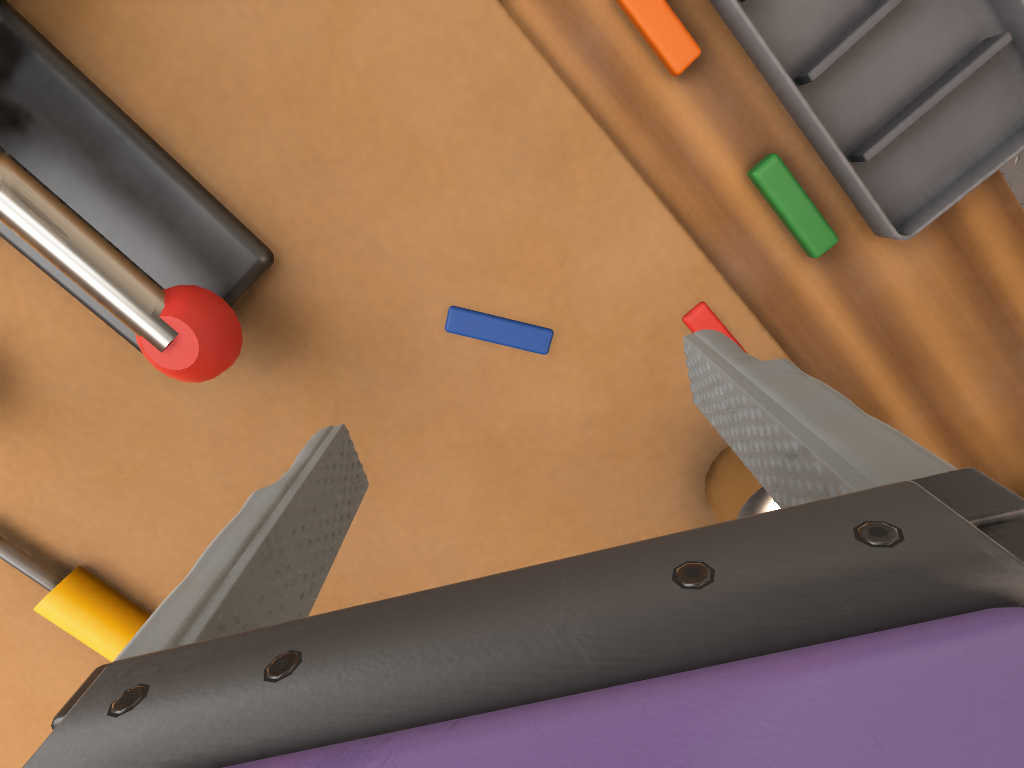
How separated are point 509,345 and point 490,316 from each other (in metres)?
0.02

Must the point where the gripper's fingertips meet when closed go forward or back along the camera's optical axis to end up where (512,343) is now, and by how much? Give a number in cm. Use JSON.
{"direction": "forward", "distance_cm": 8.0}

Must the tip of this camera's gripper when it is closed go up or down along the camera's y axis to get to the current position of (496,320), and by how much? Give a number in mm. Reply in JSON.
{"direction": "up", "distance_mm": 39}

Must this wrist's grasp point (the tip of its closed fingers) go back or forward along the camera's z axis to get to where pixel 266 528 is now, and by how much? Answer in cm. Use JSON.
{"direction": "back", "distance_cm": 5.5}

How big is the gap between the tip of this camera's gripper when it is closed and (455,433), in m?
0.10

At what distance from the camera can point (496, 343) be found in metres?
0.27

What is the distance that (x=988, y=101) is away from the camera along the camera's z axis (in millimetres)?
235

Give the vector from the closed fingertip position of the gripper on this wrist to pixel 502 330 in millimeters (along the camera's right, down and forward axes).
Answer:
(-7, -34, 78)

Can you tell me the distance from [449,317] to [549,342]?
0.05 meters

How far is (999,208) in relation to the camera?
252 mm

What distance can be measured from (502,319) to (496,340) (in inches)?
0.40

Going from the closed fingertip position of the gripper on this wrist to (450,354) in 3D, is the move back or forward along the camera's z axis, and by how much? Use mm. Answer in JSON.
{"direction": "forward", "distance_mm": 84}

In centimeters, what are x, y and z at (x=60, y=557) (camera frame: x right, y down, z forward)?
(-24.5, 9.4, 30.9)

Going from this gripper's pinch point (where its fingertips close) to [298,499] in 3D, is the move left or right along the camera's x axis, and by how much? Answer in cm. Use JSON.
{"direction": "left", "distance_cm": 5.6}

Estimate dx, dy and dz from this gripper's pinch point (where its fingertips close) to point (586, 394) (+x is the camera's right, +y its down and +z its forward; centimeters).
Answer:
(3.4, -0.5, 9.1)

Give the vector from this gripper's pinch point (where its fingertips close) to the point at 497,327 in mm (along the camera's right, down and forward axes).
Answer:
(-9, -36, 78)

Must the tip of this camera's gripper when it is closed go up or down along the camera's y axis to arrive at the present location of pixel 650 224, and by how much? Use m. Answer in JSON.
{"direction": "up", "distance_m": 0.079}

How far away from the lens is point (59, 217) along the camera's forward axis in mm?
209

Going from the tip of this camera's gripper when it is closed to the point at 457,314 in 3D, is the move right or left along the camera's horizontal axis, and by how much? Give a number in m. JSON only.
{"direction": "left", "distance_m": 0.027}

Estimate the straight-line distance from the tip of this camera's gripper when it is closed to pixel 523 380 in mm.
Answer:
89
